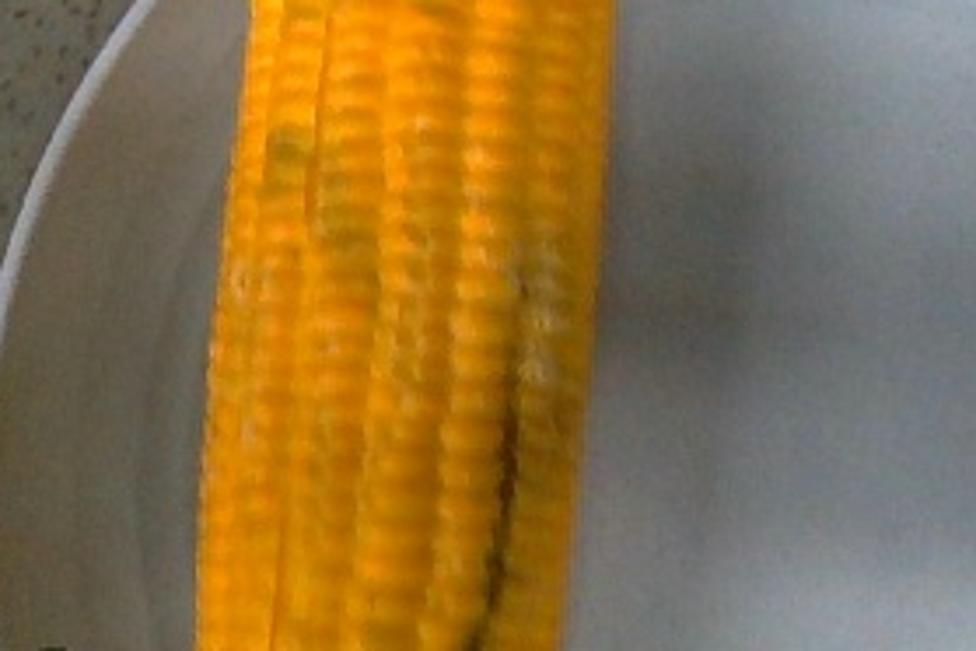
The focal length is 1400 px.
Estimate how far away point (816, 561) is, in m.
0.19
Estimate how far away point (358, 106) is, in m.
0.17
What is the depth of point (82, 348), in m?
0.19
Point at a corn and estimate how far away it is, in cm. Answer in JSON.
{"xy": [414, 211], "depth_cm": 16.2}
